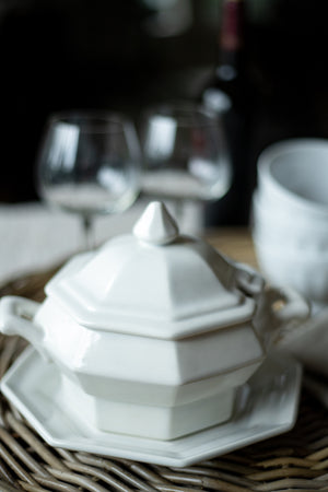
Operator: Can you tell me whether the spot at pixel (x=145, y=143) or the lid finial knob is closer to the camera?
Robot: the lid finial knob
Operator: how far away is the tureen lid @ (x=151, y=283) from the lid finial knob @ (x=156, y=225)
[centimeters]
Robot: 4.0 centimetres
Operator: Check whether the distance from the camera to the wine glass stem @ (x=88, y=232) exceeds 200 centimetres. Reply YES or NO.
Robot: NO
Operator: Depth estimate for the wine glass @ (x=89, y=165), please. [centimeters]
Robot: 93.0 centimetres
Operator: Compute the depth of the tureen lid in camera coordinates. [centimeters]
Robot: 60.5 centimetres
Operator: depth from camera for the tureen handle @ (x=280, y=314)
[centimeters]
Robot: 65.7 centimetres
